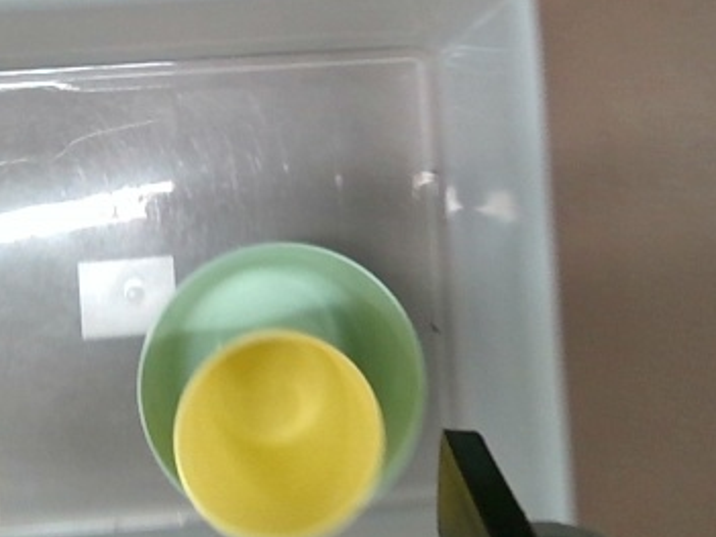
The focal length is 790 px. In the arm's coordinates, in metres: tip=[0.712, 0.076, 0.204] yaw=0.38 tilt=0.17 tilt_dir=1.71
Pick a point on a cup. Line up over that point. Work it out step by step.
Cup: pixel (284, 376)
Going straight down, the gripper lands at: (226, 365)
Offset right in the image ~ 0.024 m
Offset up in the image ~ -0.007 m
Image right, in the arm's axes = (cos(yaw), sin(yaw)) = (cos(0.38), sin(0.38)) = (0.929, 0.371)
Image up, in the arm's axes = (-sin(yaw), cos(yaw)) = (-0.371, 0.929)
Move = offset right * image right + offset up * image up = 0.024 * (0.929, 0.371) + (-0.007) * (-0.371, 0.929) = (0.025, 0.002) m
Goal = tip + move = (0.712, 0.076) + (0.025, 0.002) = (0.737, 0.078) m
Length of the move = sqrt(0.025**2 + 0.002**2) = 0.025 m
Lined up before moving (within 0.02 m)? 0.025 >= 0.02, so no
